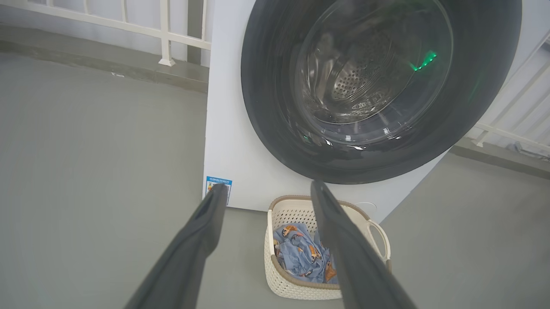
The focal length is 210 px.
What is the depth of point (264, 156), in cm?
49.9
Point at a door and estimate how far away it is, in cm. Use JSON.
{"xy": [275, 128], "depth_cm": 42.3}
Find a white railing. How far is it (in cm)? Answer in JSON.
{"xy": [165, 34], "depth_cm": 102.2}
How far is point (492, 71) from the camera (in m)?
0.353
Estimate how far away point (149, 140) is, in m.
0.770
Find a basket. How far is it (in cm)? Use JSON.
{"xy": [283, 283], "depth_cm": 42.4}
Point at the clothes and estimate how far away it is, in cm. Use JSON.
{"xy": [299, 253], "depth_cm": 49.0}
